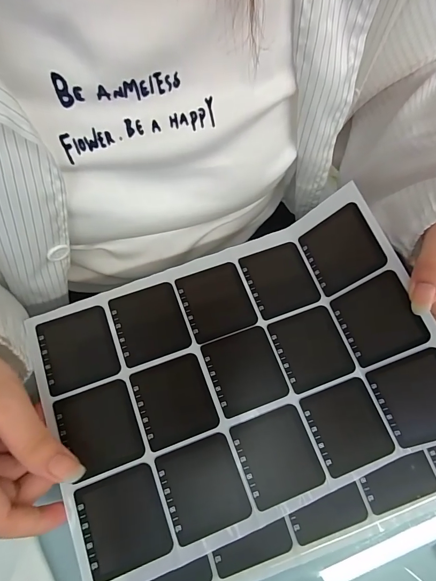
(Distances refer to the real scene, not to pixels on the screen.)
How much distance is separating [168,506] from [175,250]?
8.70 inches

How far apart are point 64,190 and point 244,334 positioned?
15.4 centimetres

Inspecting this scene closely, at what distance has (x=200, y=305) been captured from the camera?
246 millimetres

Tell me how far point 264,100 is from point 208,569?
0.304 meters

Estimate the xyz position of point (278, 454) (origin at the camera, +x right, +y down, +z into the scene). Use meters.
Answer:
(0.041, 0.111, 0.199)

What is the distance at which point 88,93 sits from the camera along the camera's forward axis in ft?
0.681

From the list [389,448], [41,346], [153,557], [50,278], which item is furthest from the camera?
[50,278]

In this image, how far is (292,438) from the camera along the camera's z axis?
0.667 ft

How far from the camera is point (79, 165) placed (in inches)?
8.74

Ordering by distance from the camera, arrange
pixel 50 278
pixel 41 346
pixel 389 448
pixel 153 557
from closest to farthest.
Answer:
pixel 153 557
pixel 389 448
pixel 41 346
pixel 50 278

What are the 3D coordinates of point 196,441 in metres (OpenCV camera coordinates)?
(-0.014, 0.104, 0.205)

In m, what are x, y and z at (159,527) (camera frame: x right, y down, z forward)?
(-0.037, 0.149, 0.183)

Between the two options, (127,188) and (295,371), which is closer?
(295,371)

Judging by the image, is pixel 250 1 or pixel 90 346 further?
pixel 90 346

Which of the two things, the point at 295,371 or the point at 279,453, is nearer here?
the point at 279,453

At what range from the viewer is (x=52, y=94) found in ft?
0.669

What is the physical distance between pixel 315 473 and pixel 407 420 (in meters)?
0.071

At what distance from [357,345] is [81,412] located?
200 mm

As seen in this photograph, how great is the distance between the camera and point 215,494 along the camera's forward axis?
19.1 centimetres

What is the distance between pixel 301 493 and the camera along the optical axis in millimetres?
189

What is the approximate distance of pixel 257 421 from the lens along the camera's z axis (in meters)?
0.208

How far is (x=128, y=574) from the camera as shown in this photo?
0.172 metres

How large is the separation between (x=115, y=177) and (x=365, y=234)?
7.08 inches
